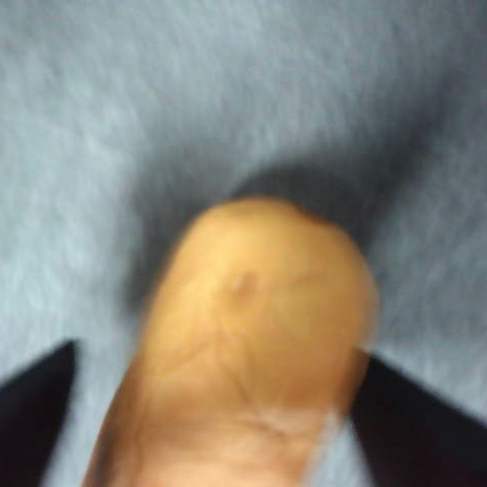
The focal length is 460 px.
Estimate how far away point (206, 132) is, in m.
0.124
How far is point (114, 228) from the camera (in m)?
0.133
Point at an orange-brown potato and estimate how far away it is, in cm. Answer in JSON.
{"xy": [246, 370], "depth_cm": 8.7}
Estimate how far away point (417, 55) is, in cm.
11.2
